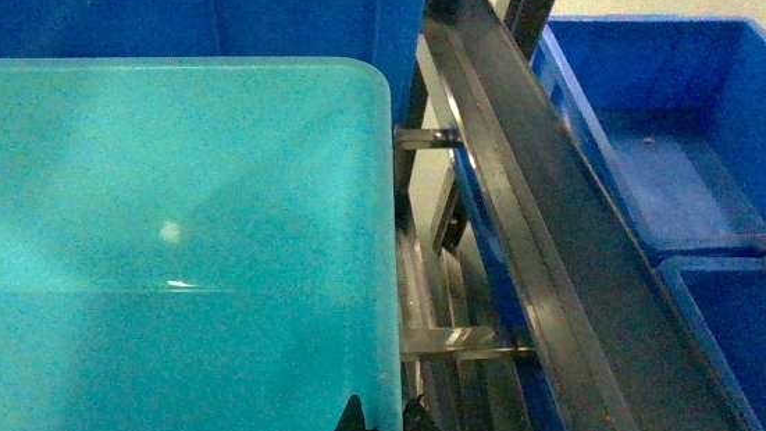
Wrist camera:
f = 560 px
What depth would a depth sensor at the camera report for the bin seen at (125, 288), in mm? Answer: 228 millimetres.
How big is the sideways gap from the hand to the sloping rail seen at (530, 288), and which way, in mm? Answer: Right by 107 millimetres.
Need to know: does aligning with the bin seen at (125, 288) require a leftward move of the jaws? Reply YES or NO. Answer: YES.
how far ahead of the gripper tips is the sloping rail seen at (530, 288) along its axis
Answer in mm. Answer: 219 millimetres.
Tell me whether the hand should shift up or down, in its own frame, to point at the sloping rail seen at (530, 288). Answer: Down.
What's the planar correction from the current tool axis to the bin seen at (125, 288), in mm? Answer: Left by 96 millimetres / down by 46 millimetres.
